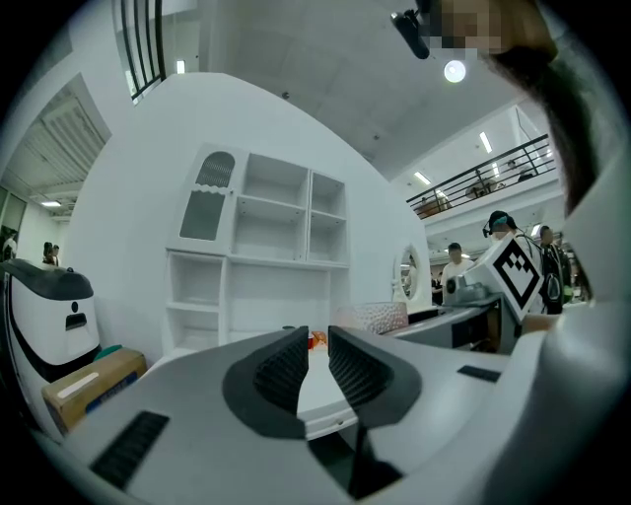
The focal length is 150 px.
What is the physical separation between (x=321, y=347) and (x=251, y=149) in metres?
1.52

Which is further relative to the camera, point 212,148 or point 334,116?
point 334,116

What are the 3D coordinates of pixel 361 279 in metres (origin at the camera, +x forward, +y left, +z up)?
(1.227, -0.383, -0.226)

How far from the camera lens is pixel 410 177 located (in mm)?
4969

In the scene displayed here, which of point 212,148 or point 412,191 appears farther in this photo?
point 412,191

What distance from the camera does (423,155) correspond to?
342.8cm

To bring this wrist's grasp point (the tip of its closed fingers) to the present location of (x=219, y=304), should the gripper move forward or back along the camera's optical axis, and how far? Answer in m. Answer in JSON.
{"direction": "forward", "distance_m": 0.471}

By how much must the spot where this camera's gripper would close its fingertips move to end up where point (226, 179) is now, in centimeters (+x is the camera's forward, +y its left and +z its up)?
(55.9, 48.2, 44.5)

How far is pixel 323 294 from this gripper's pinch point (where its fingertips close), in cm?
99.1

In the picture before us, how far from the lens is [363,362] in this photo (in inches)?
2.95

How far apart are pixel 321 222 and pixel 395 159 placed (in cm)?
512.1

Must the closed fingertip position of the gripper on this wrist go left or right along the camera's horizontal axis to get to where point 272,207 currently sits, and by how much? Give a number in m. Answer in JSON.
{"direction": "left", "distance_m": 0.259}

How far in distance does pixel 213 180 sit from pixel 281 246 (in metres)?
0.57

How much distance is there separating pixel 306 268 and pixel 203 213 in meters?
0.70

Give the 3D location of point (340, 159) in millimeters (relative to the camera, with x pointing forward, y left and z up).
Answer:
(1418, -258, 997)

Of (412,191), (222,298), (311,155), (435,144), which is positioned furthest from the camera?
(412,191)

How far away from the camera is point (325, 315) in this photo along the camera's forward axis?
1.04m

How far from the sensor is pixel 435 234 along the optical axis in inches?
131.97

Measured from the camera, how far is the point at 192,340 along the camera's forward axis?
0.63 metres

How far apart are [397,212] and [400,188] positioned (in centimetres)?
526.4

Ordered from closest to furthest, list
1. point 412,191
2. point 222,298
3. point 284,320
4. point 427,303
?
point 222,298, point 284,320, point 427,303, point 412,191

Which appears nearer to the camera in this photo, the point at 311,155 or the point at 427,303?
the point at 311,155

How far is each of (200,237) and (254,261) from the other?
298 millimetres

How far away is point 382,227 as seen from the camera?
4.811 feet

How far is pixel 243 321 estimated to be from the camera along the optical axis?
0.81 m

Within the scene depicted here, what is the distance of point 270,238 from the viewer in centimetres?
97.0

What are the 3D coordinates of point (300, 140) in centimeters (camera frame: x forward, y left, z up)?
(124.2, 15.6, 109.6)
